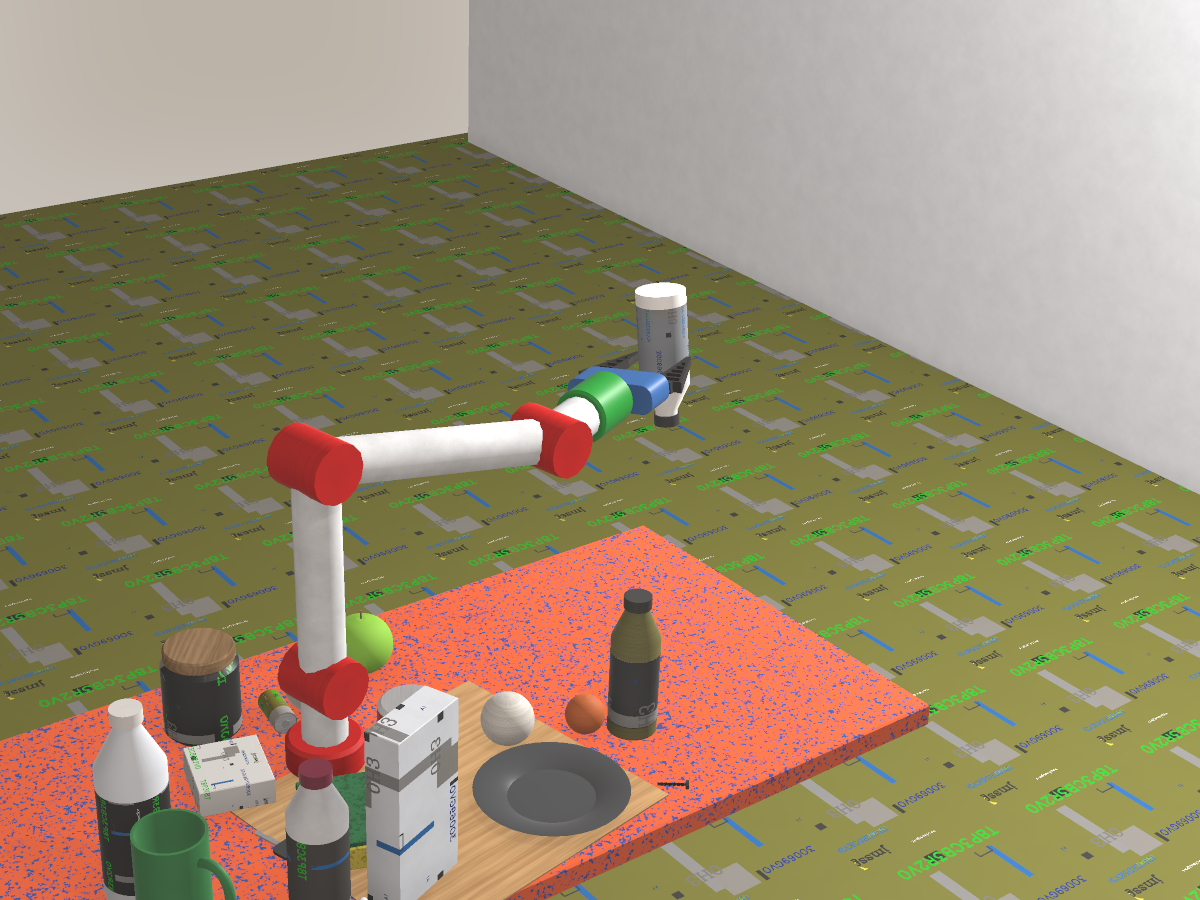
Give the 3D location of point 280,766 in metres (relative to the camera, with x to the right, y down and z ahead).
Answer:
(-0.328, 0.325, 1.964)

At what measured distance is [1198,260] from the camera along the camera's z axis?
14.805 ft

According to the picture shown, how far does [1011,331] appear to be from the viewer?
5060mm

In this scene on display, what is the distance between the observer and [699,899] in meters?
3.220

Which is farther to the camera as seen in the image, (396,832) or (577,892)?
(577,892)

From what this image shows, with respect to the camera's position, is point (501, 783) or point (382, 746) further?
point (501, 783)

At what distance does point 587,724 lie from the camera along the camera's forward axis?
2.010m

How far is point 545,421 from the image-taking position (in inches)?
77.18

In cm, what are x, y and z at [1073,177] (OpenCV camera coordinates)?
(118.1, -68.0, 476.7)

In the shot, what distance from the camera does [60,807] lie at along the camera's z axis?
188.9cm

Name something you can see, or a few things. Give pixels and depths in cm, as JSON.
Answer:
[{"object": "ball", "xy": [507, 718], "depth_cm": 197.6}]

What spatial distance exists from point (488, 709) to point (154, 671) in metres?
1.968

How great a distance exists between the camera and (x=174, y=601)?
4.037 metres

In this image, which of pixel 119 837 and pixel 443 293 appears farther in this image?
pixel 443 293

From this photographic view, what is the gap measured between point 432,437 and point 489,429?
69 mm

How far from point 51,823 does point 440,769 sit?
41.1 cm

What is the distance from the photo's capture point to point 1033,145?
4.850 m

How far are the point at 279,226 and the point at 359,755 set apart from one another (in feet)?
14.549
